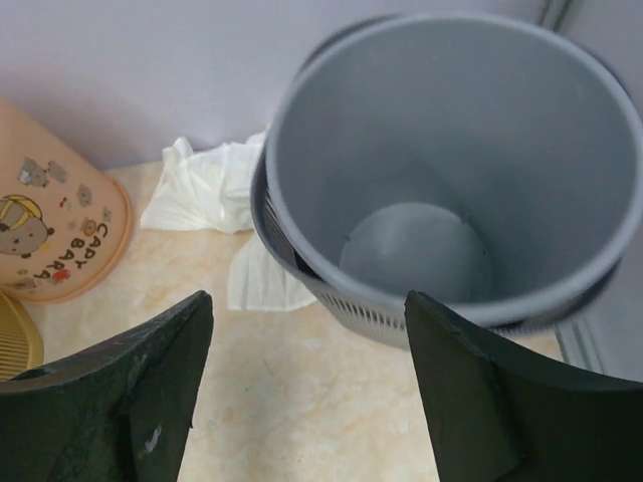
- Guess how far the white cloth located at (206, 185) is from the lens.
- 59.3 centimetres.
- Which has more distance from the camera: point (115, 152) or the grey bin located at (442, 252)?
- Point (115, 152).
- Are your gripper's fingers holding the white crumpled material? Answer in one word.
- No
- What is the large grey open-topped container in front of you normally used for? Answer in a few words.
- Holding rubbish
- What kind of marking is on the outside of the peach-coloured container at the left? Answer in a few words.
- Cartoon animals and lettering
